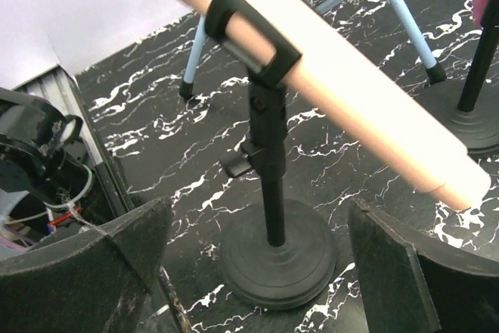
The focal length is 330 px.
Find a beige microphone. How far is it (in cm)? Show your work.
Location: (341, 84)
Edge pixels: (309, 101), (352, 45)
Span in pixels = √((352 − 309)² + (101 − 45)²) = 71 px
Real span ≈ 3.2 cm
Depth = focal length × real span / span in pixels = 330 × 3.2 / 71 = 14.9 cm
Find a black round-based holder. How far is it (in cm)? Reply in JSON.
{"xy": [277, 244], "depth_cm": 30.7}
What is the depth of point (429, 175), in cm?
15.4
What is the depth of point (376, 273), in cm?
11.0
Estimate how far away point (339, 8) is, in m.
0.560
